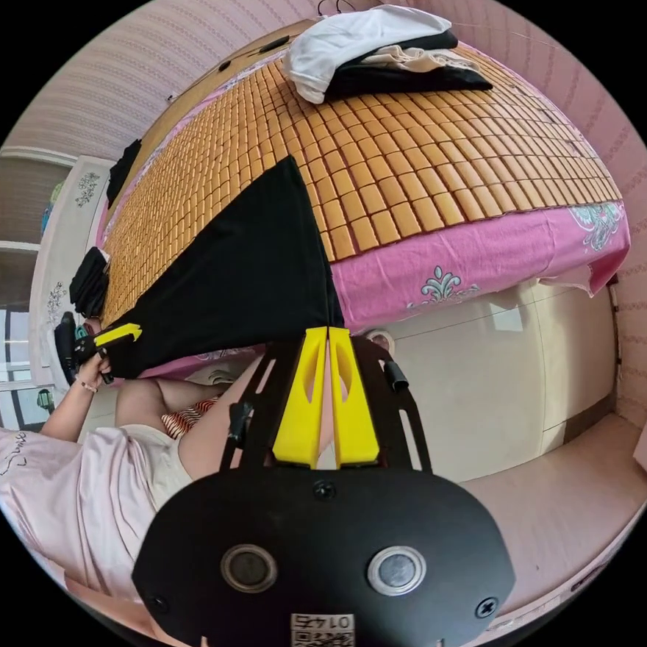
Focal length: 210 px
Question: Which of the two, the surface at column 335, row 165 or the surface at column 483, row 381, is further from the camera?
Answer: The surface at column 483, row 381.

Question: Could you estimate how far the surface at column 490, row 312 is from the camera? Answer in mm.
Answer: 624 millimeters.

Question: How far into the scene is the surface at column 188, row 170, counting from the camera? Answer in mm.
Answer: 412 millimeters.

Question: What depth does the camera see the surface at column 268, row 170 at? Answer in mm.
Answer: 273 millimeters.

